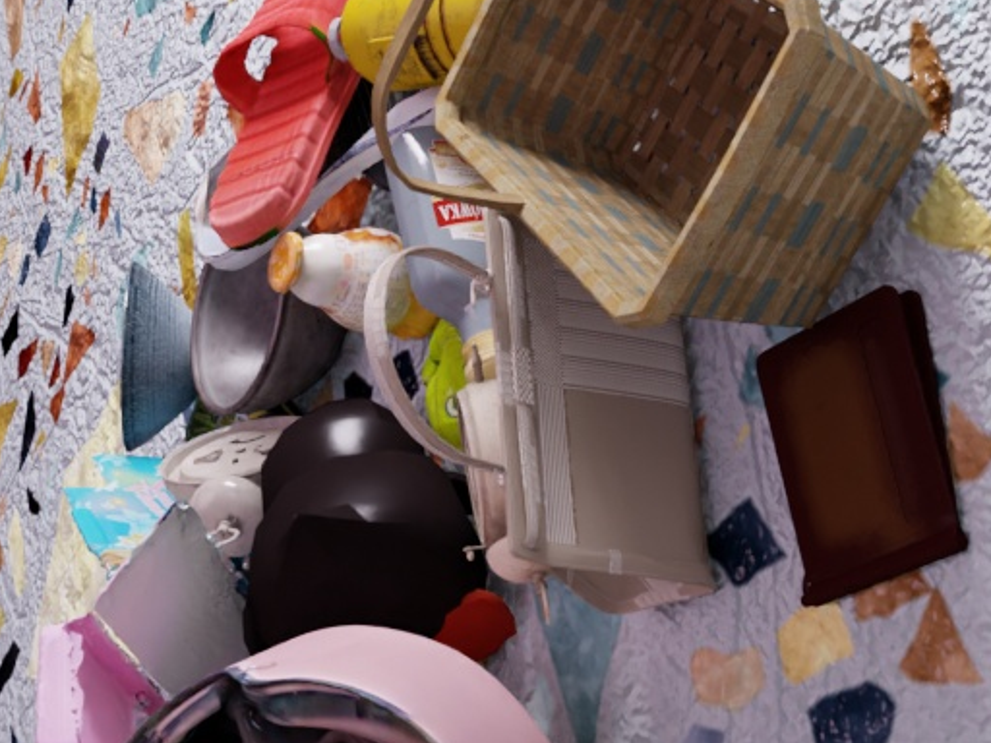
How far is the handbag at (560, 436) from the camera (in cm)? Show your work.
Edges: (512, 216), (512, 579)
Physical size ~ 16.3 cm
Apparent size = 579 - 216 = 363 px
Focal length ~ 1780 px
Distance = focal length * physical size / apparent size = 1780 * 16.3 / 363 = 79.9 cm
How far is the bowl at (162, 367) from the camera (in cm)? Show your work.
Edges: (138, 261), (143, 445)
Physical size ~ 13.2 cm
Apparent size = sqrt((143 - 138)**2 + (445 - 261)**2) = 184 px
Distance = focal length * physical size / apparent size = 1780 * 13.2 / 184 = 127.7 cm
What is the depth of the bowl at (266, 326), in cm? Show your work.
Edges: (267, 251), (267, 409)
Physical size ~ 10.6 cm
Apparent size = 409 - 251 = 158 px
Distance = focal length * physical size / apparent size = 1780 * 10.6 / 158 = 119.4 cm
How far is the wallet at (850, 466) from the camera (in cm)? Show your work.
Edges: (836, 310), (890, 580)
Physical size ~ 11.6 cm
Apparent size = sqrt((890 - 836)**2 + (580 - 310)**2) = 275 px
Distance = focal length * physical size / apparent size = 1780 * 11.6 / 275 = 75.1 cm
